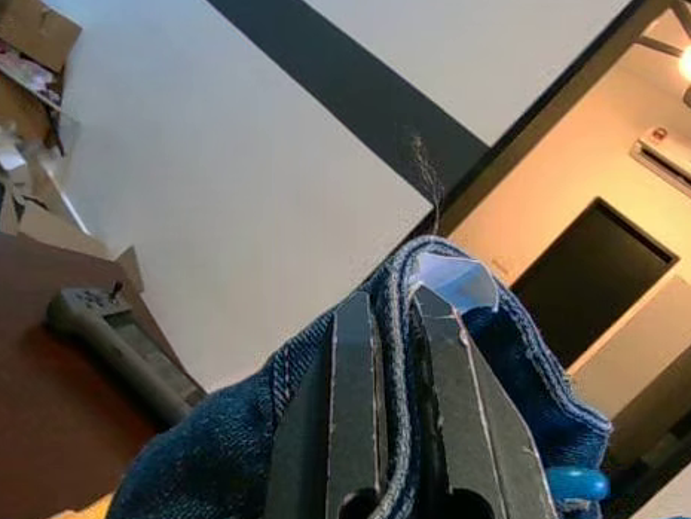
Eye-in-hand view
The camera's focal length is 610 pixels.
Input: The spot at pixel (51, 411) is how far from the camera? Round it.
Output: 0.47 metres
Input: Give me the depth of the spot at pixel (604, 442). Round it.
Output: 0.12 metres
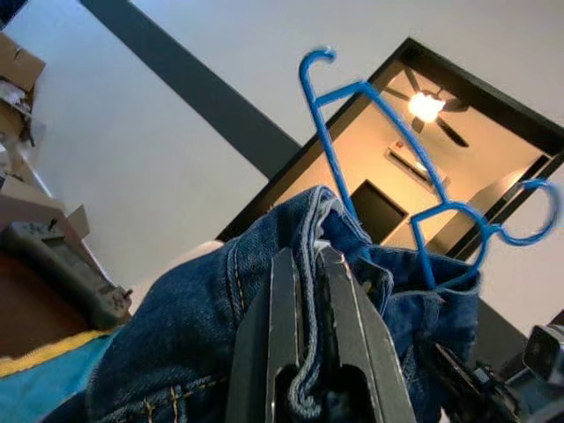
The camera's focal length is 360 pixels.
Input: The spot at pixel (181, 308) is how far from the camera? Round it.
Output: 0.11 metres
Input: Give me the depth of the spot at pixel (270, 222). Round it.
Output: 0.13 metres
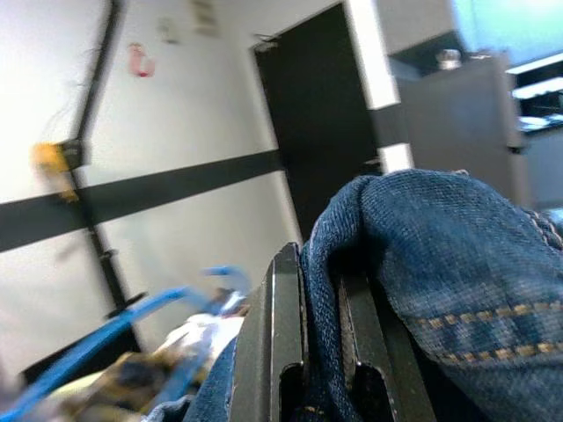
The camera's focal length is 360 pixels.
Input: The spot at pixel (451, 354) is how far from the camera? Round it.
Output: 0.07 metres
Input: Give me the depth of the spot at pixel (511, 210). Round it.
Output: 0.08 metres
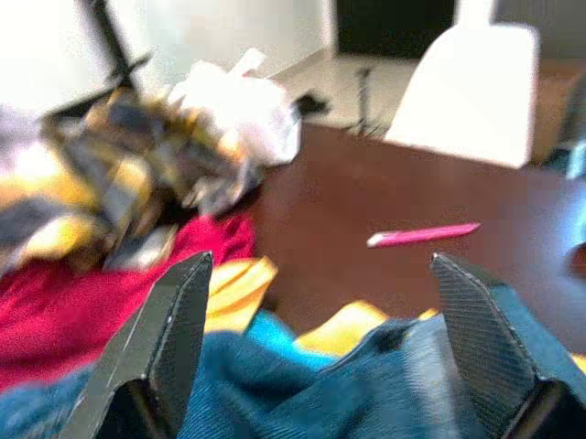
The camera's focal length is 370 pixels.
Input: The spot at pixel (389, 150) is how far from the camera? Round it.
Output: 0.66 metres
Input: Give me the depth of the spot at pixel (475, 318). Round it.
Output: 0.09 metres
